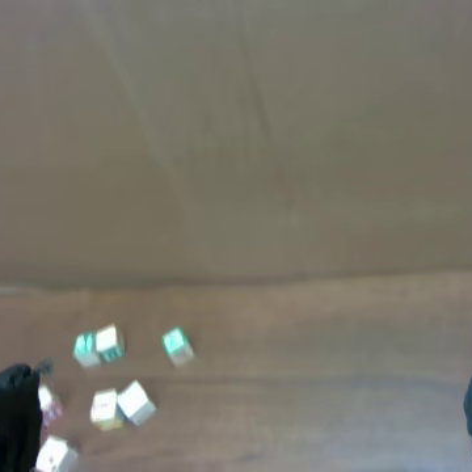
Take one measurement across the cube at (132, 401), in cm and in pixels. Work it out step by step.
Actual size ≈ 4.5 cm
Edge pixels: (124, 390), (146, 419)
Apparent size = sqrt((146 - 124)^2 + (419 - 390)^2) = 36 px
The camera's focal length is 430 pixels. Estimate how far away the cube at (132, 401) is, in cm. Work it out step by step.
Depth = focal length * actual size / apparent size = 430 * 4.5 / 36 = 53.8 cm
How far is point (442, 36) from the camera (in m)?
0.378
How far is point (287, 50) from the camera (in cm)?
40.9
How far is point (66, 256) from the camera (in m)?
0.727
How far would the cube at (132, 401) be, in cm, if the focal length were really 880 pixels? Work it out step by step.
Depth = focal length * actual size / apparent size = 880 * 4.5 / 36 = 110.0 cm
